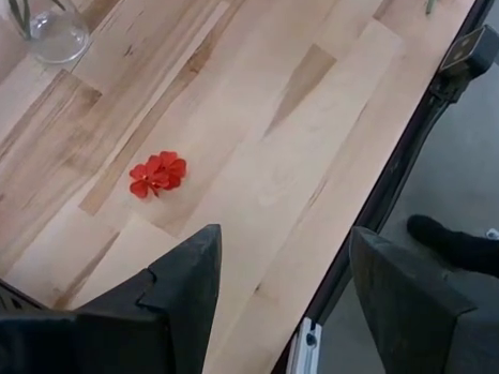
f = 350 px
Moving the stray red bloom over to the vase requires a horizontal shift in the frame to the left.
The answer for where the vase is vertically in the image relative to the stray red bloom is up.
